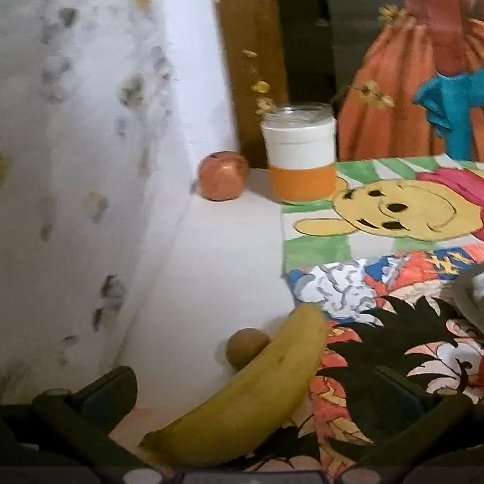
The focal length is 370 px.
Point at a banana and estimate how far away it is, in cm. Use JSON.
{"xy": [241, 415], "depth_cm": 17.0}
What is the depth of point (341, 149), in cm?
70.4
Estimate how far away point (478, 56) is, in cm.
55.2
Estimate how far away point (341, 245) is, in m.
0.340
